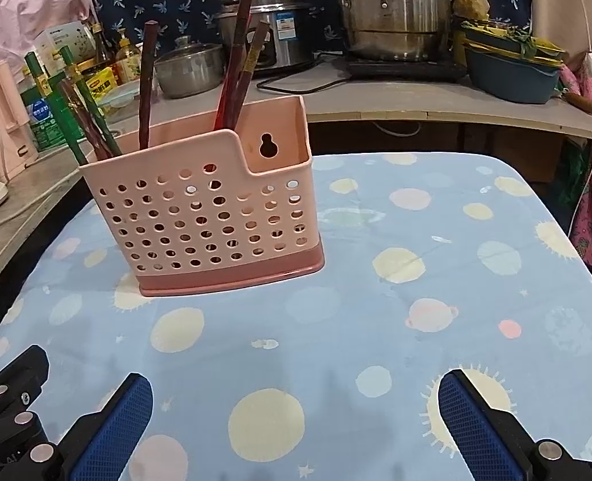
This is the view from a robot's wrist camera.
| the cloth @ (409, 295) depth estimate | 28cm |
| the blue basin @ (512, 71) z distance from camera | 56cm |
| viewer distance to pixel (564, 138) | 64cm |
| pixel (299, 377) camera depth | 24cm |
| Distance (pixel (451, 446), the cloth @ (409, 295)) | 13cm |
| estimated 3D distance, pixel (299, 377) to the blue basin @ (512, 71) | 70cm |
